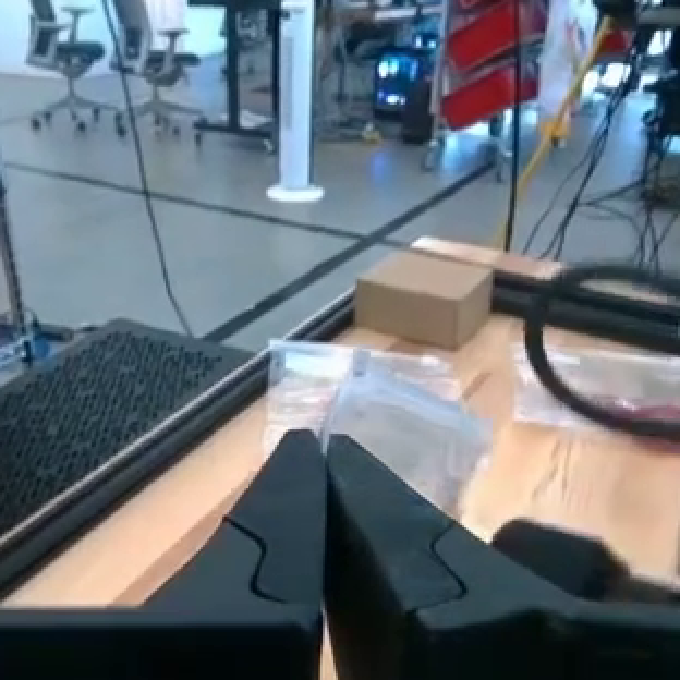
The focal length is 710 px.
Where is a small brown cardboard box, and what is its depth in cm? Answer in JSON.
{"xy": [419, 295], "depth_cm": 66.7}
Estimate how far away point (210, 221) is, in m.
3.51
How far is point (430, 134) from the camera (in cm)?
460.6
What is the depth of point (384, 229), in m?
3.39
